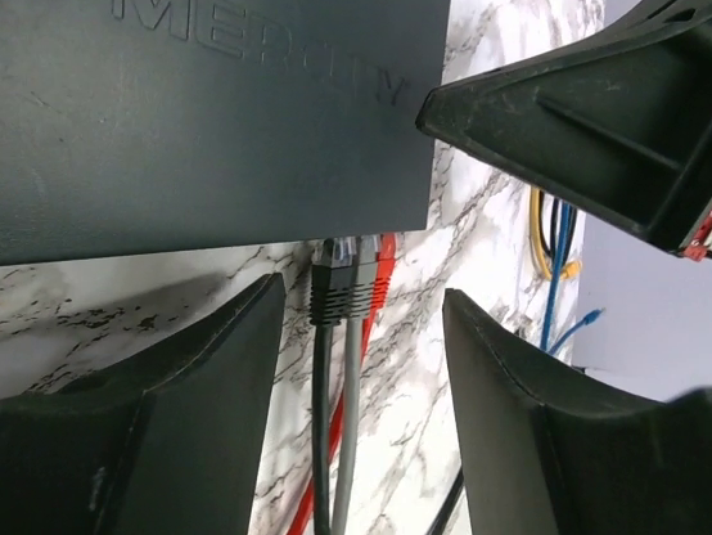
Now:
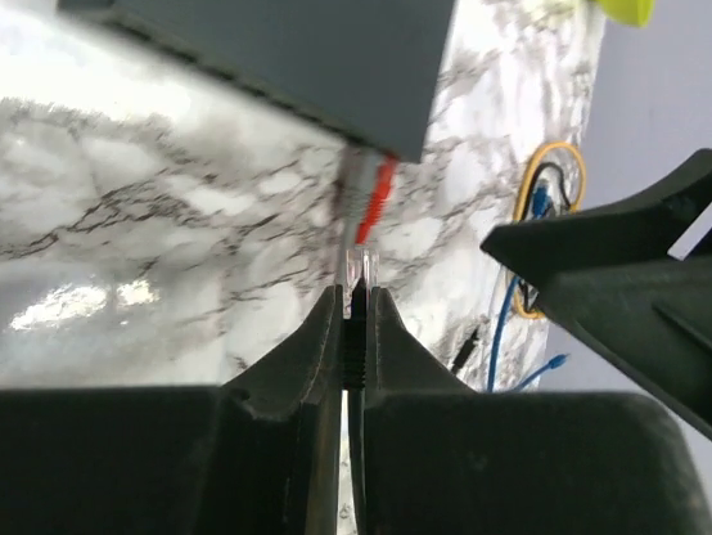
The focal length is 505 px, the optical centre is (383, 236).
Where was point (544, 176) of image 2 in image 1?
hidden
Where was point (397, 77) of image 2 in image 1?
[372, 117]
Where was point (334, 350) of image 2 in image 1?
on the gripper
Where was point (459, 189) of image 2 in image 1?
[468, 184]
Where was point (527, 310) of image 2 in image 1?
[556, 271]
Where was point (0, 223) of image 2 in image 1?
out of view
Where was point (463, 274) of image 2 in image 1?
[484, 268]
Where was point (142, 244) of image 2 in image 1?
hidden
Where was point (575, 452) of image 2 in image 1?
on the gripper
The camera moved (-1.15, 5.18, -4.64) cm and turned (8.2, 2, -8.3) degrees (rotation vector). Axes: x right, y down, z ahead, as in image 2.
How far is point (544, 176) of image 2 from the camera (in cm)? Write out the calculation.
Match in image 1: hidden, so can't triangulate
Depth ≈ 53.3 cm
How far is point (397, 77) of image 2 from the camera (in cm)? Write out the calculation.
Match in image 1: (372, 117)
Lens distortion: small
Corrected for the turn = (372, 117) rotated by (-8.2, -2, 8.3) degrees = (367, 189)
Parallax in y = 189 - 77 = 112 px
Pixels from centre = 189 - 236 = -47 px
Depth = (focal length × move down - pixels from centre × move ahead) / parallax = (505 × 5.18 - (-47) × (-4.64)) / 112 = (2615.9 - 218.08) / 112 = 2397.82 / 112 = 21.4 cm
